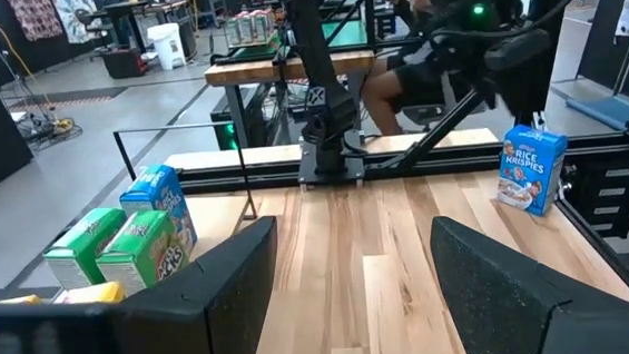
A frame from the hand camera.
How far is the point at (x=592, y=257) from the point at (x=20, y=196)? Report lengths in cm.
329
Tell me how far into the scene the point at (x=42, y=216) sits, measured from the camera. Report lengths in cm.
237
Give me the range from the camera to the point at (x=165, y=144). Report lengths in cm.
304
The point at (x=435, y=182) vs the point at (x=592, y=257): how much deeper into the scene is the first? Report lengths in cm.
20
